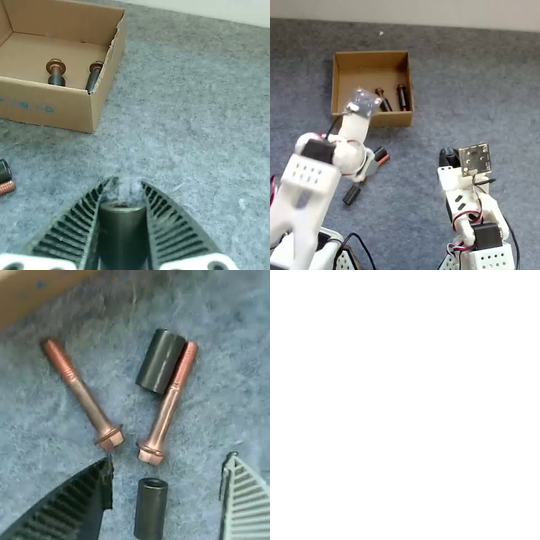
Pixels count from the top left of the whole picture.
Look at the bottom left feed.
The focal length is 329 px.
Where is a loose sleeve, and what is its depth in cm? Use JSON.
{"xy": [152, 509], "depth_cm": 18.9}
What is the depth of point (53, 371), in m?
0.198
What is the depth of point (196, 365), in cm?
19.2
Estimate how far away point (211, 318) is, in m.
0.189
